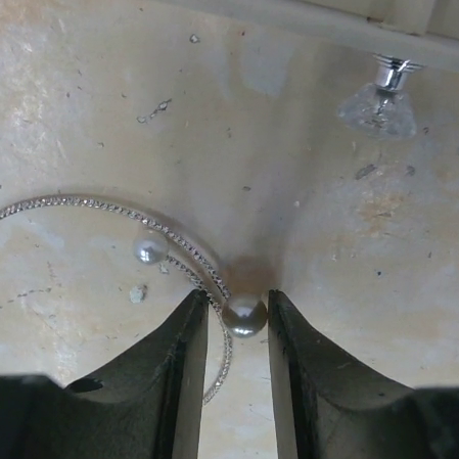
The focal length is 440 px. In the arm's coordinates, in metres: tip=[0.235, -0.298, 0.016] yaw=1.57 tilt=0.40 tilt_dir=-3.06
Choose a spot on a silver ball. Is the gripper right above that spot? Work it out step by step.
Silver ball: at (245, 312)
Spot straight below the gripper: (236, 300)
Error right in the image ≈ 0.003 m
Error up in the image ≈ -0.005 m
Image right, in the arm's axes = (cos(yaw), sin(yaw)) = (cos(1.57), sin(1.57)) = (0.001, 1.000)
Image up, in the arm's axes = (-sin(yaw), cos(yaw)) = (-1.000, 0.001)
Move = error right * image right + error up * image up = 0.003 * (0.001, 1.000) + (-0.005) * (-1.000, 0.001) = (0.005, 0.003) m
New position = tip + move = (0.235, -0.298) + (0.005, 0.003) = (0.240, -0.295) m
Length of the move = sqrt(0.005^2 + 0.003^2) = 0.006 m
Lined up (within 0.02 m)? 0.006 < 0.02, so yes
